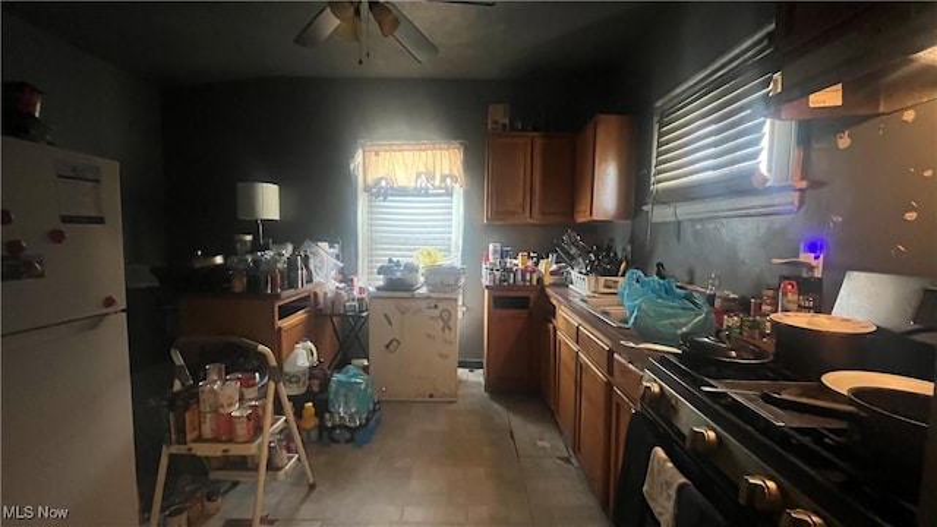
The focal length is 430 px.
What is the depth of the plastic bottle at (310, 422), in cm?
267.8
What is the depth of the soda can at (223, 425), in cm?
181.9
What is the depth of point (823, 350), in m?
1.091
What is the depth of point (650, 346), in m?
1.480
